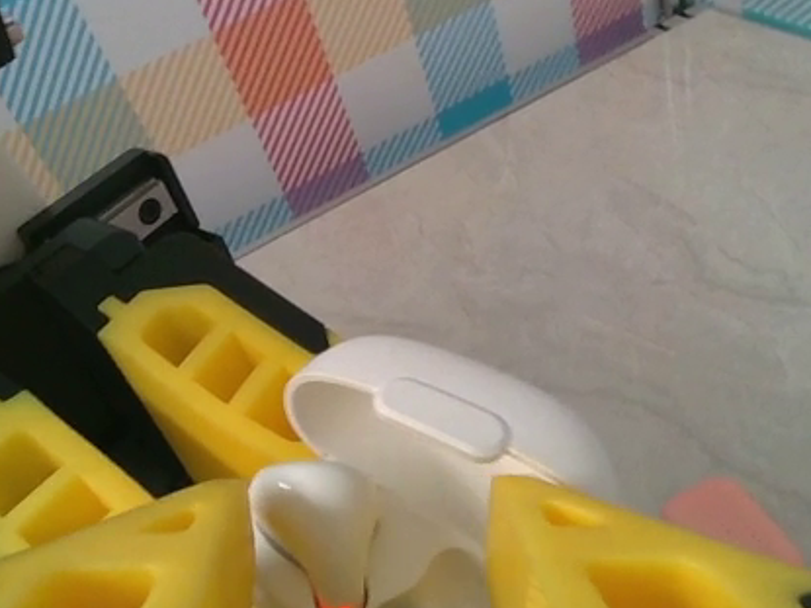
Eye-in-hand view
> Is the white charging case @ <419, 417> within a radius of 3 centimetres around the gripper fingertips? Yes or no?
yes
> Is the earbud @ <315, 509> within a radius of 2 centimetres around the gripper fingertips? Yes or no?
yes
